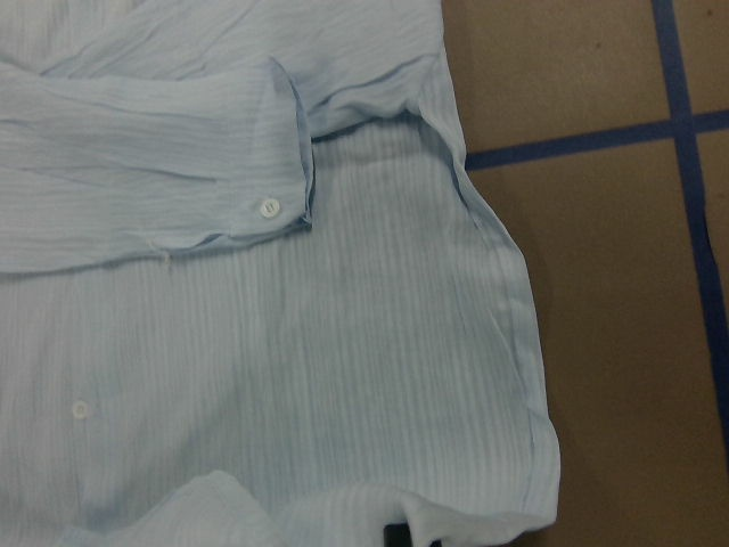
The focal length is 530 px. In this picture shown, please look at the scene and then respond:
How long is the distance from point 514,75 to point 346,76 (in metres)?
0.097

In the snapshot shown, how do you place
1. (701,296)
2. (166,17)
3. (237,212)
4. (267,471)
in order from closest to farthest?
(701,296) → (267,471) → (237,212) → (166,17)

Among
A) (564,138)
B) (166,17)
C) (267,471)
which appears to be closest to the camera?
(564,138)

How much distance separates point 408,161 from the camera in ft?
0.990

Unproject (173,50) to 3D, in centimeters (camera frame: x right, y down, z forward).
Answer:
(-13.1, -15.1, 35.9)

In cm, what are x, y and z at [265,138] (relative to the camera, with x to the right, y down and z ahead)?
(-6.2, -8.3, 32.7)

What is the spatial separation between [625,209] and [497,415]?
12.6 centimetres

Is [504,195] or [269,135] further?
[269,135]

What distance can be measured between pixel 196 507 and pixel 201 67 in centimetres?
27.7

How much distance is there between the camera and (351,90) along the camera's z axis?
314mm

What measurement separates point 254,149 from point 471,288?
15.8 cm

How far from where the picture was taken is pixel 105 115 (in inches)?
13.42

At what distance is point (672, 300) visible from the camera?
0.854ft

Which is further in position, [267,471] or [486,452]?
[267,471]

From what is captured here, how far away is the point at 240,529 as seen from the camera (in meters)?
0.183

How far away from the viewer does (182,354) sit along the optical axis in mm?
328

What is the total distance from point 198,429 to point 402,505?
19.4 cm

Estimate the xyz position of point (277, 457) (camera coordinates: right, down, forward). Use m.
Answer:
(-0.051, 0.107, 0.303)

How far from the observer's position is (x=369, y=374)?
0.969 ft

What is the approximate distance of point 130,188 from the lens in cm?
34.9

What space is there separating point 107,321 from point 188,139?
131 millimetres

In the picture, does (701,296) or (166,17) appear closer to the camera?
(701,296)

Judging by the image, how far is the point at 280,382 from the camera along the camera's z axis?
1.011ft
